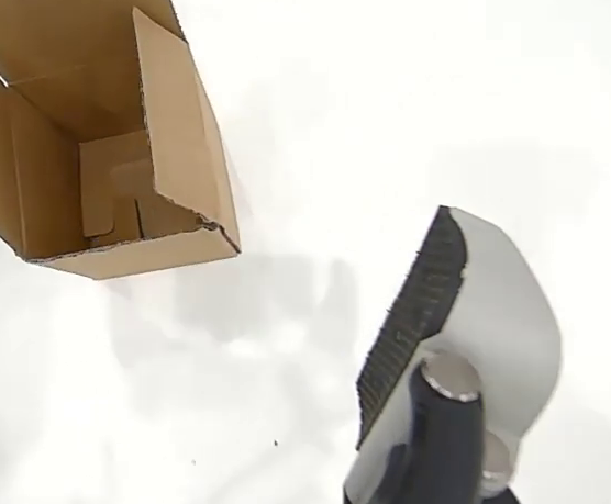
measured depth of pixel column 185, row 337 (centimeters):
27.0
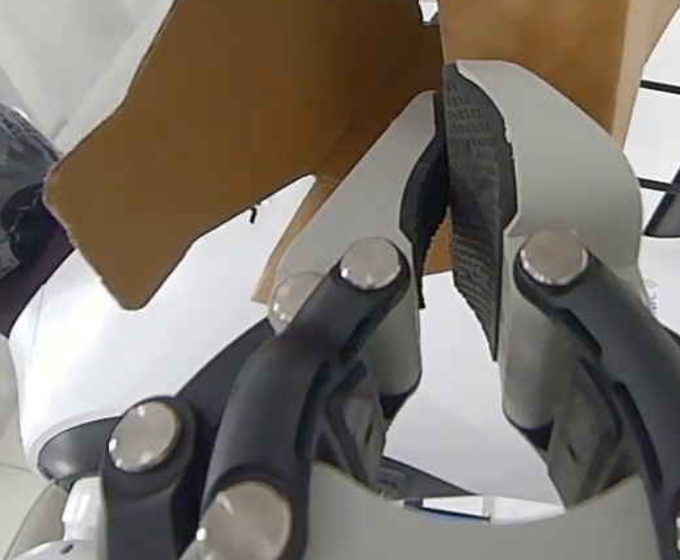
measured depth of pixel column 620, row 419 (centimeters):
7.1
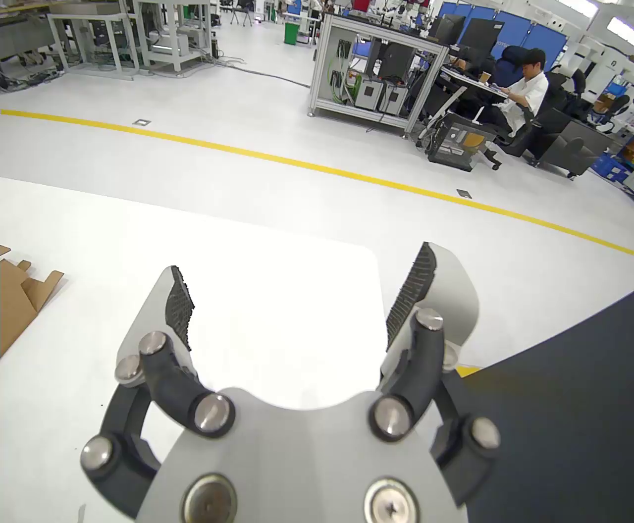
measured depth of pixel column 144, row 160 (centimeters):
162.6
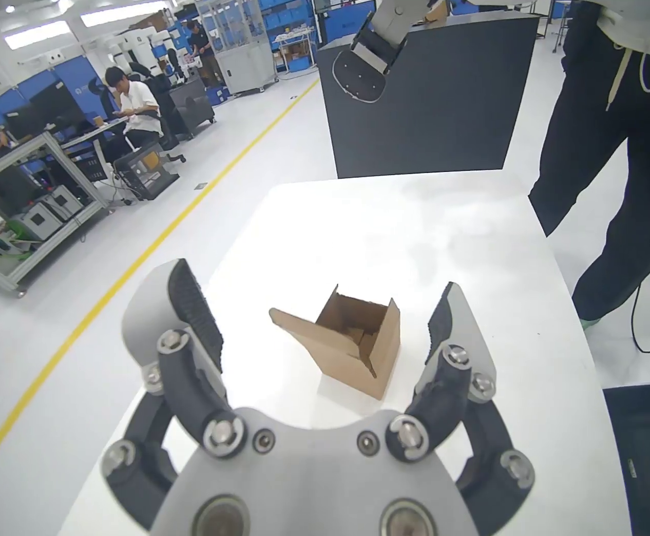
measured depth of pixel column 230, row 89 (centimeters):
466.2
